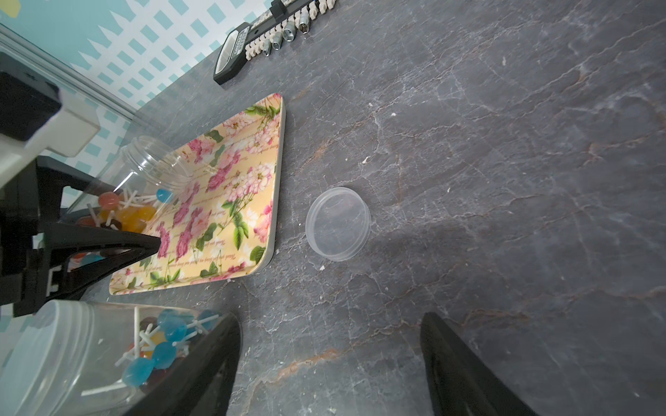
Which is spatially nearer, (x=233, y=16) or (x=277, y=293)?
(x=277, y=293)

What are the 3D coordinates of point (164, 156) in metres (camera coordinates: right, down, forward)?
(-0.152, -0.039, 0.217)

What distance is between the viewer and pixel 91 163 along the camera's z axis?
667 millimetres

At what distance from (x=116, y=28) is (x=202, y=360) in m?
0.791

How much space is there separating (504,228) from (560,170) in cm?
4.4

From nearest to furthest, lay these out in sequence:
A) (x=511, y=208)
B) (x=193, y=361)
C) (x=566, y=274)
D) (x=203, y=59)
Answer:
(x=193, y=361), (x=566, y=274), (x=511, y=208), (x=203, y=59)

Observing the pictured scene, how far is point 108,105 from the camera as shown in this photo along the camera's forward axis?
71.4cm

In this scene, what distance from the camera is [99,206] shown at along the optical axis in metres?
0.199

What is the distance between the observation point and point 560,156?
0.453 feet

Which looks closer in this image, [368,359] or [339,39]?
[368,359]

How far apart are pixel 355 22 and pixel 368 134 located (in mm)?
172

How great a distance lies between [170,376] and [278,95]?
0.932 feet

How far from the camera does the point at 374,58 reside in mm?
252

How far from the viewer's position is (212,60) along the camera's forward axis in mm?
523

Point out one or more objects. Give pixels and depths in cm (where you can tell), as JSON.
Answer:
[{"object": "clear lid", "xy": [338, 223]}, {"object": "jar", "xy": [151, 169], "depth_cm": 21.1}]

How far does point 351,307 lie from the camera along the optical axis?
166mm

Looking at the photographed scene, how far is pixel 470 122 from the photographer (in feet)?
0.568

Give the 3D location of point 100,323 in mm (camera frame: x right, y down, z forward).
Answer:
(-134, 67, 137)
